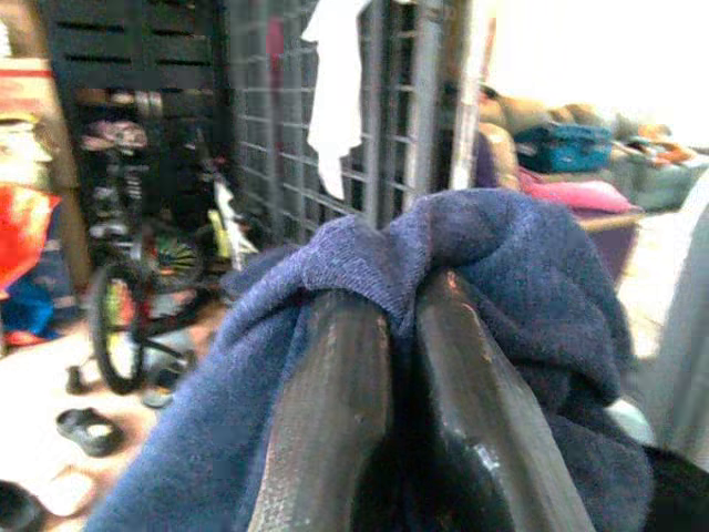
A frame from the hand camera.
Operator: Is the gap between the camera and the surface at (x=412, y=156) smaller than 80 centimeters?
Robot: nope
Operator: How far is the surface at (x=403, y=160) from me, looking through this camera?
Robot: 110.1 centimeters or so.
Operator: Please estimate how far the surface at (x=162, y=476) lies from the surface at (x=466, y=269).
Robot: Looks like 7.7 centimeters.
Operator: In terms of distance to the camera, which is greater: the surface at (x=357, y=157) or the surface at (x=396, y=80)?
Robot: The surface at (x=357, y=157), it's more distant.
